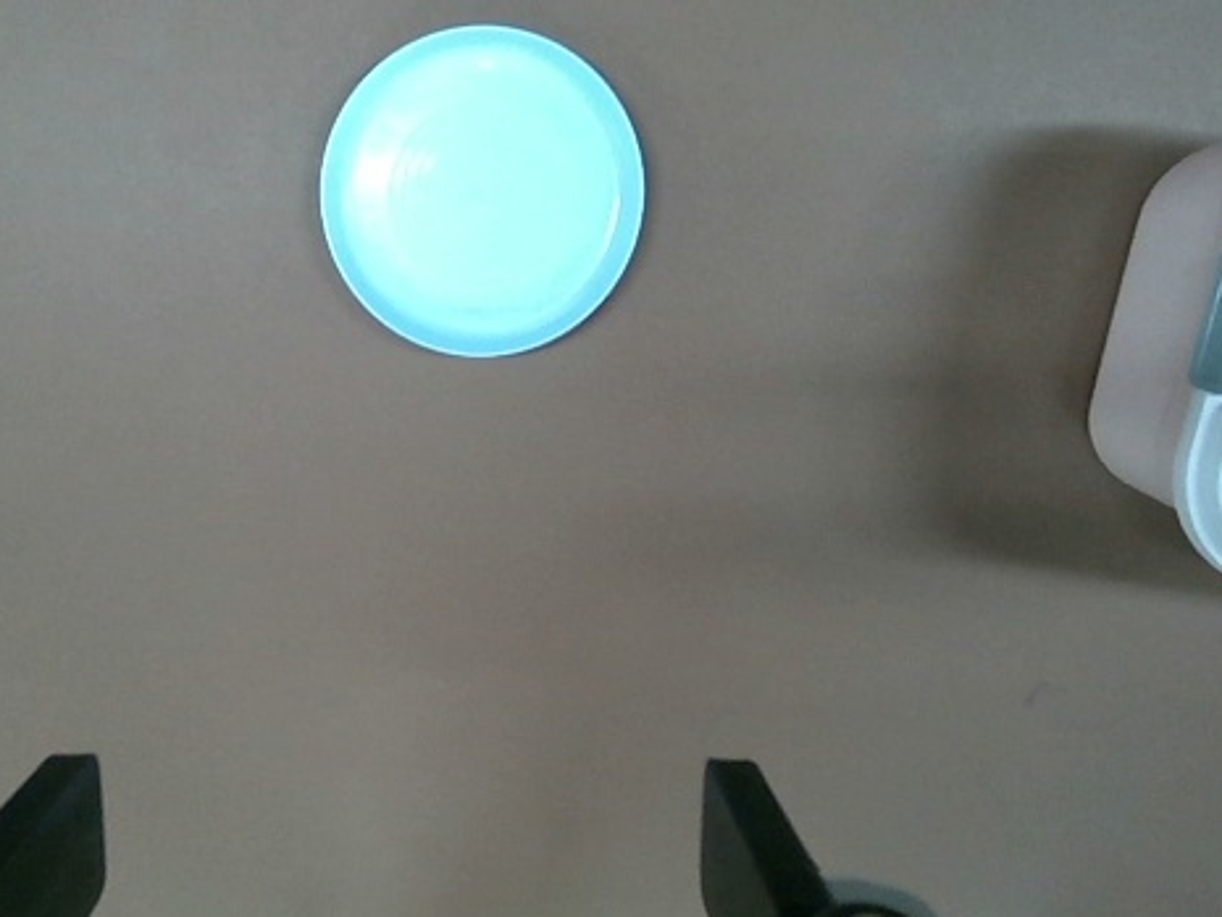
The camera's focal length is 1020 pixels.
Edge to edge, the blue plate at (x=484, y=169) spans 7 in.
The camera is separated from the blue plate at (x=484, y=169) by 23 in.
